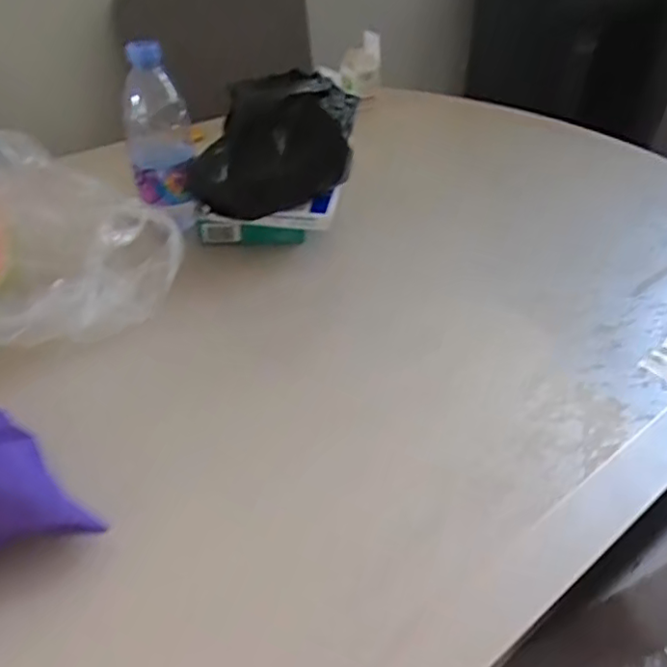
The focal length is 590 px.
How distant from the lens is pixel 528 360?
1.689 ft

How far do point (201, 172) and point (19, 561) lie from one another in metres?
0.393

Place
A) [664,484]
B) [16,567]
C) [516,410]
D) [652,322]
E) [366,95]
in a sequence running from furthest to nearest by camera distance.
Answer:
1. [366,95]
2. [652,322]
3. [516,410]
4. [664,484]
5. [16,567]

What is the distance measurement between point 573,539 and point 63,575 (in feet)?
1.111

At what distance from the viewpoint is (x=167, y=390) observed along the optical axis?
578mm

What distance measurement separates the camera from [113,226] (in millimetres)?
547

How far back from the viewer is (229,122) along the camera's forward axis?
596 millimetres

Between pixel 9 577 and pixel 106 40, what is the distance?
1.057 meters

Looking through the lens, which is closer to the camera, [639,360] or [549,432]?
[549,432]

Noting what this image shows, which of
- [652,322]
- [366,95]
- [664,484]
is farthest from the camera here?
[366,95]

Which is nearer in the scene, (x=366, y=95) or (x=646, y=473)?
(x=646, y=473)

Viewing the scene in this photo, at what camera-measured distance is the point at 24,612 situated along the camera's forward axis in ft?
1.198

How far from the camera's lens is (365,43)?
101.5cm

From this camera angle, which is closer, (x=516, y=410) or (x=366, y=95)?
(x=516, y=410)

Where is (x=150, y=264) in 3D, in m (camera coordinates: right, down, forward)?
(-0.169, -0.064, 0.542)

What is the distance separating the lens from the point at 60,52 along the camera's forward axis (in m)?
1.173

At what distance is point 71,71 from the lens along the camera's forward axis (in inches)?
47.23

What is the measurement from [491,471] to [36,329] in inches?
15.24

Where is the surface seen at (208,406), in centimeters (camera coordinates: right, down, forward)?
(-12.4, 7.2, 58.2)

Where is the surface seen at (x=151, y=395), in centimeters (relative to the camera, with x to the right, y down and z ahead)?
(-17.9, 6.1, 57.9)

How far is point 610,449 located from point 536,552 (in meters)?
0.103

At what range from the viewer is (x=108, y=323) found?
0.546 metres

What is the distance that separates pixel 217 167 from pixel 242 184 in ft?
0.098
